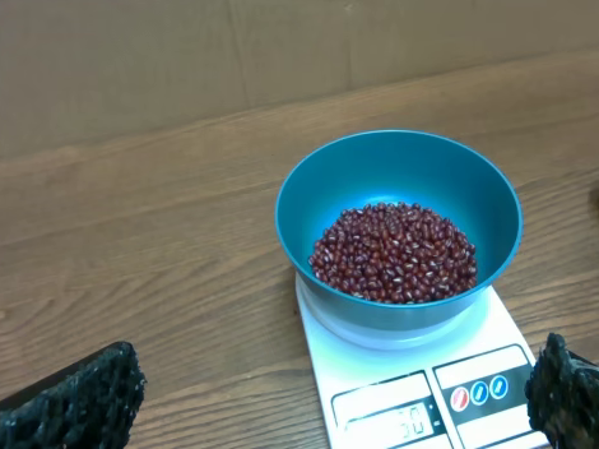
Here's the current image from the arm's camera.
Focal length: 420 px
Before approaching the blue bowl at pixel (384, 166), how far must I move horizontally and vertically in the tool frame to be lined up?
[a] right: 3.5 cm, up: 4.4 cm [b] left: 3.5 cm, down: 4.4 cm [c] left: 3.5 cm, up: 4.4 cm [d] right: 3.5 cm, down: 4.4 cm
d
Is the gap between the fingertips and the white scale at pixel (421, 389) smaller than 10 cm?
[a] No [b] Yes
a
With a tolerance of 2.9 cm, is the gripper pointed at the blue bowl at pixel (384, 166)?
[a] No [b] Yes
a
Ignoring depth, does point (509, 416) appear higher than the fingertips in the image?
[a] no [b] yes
a
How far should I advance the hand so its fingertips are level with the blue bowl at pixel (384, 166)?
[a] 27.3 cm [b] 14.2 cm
a
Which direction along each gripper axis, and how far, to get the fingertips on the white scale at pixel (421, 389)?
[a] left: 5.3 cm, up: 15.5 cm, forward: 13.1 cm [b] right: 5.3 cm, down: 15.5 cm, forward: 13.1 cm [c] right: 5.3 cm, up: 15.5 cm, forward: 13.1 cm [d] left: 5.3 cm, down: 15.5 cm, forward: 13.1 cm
b
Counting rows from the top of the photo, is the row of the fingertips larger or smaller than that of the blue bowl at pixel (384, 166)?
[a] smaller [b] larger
b
